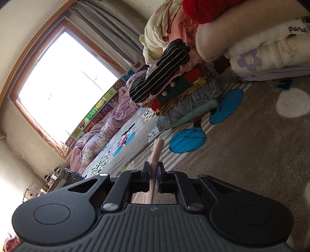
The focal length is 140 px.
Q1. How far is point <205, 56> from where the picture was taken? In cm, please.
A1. 21.7

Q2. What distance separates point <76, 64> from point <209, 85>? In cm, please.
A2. 197.2

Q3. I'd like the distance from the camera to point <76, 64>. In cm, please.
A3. 164.5

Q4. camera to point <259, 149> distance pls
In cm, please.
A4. 14.9

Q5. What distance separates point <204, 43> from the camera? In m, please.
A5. 0.203

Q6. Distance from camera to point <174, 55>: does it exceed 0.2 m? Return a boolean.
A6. true

